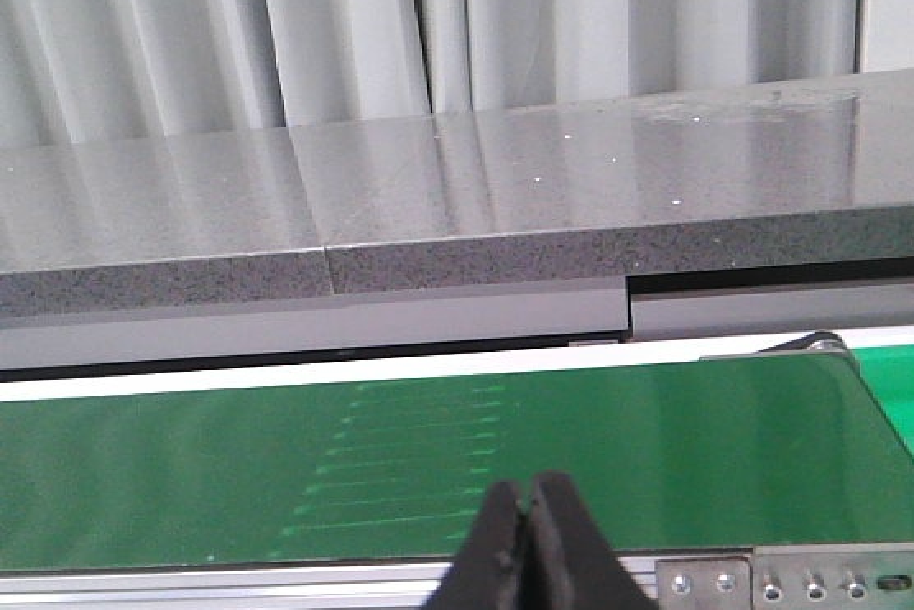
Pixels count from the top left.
> How long is a straight line from the fingertips to the metal bracket @ column 702, row 591 (cm)? Number only.
20.3
